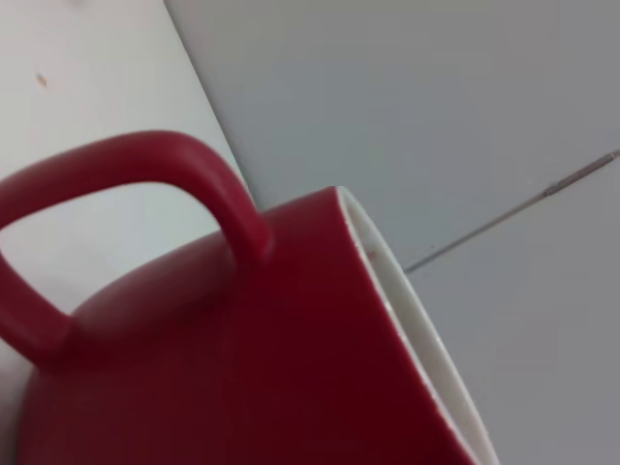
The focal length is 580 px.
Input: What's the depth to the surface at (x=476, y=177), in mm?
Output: Estimated at 405 millimeters.
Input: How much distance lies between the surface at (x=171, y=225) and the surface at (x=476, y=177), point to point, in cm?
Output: About 22 centimeters, straight-line.
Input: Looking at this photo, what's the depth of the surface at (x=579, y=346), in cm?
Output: Roughly 37 centimeters.
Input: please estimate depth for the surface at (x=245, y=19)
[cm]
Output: 50 centimeters.
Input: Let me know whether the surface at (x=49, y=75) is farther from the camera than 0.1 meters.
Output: Yes.
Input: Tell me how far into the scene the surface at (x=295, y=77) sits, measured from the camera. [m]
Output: 0.48 meters from the camera.
